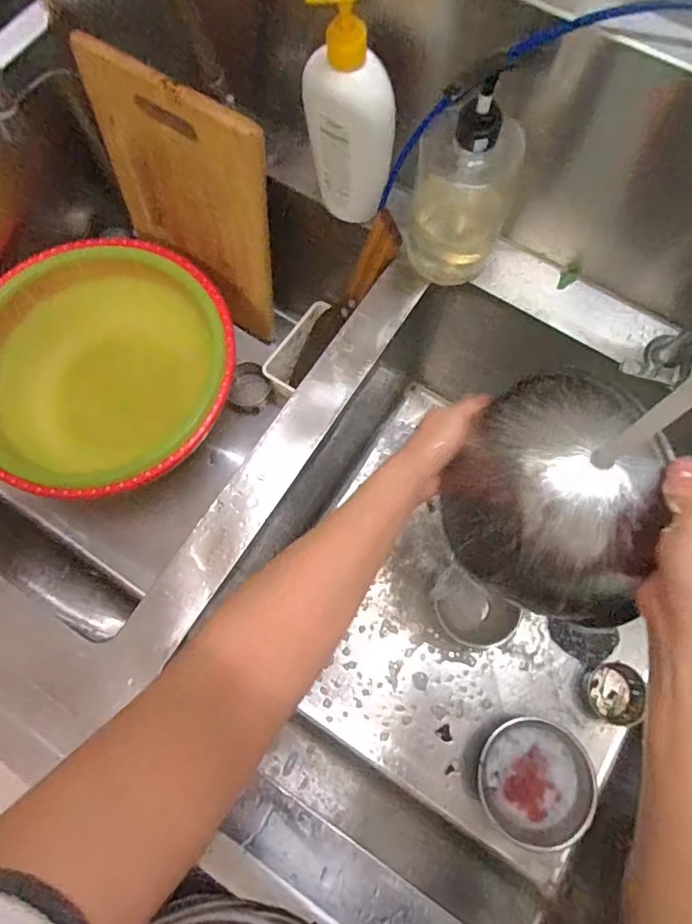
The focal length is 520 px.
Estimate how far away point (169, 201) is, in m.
0.674
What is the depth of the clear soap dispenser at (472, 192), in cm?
48.9
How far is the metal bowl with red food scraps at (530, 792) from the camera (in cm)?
64.5
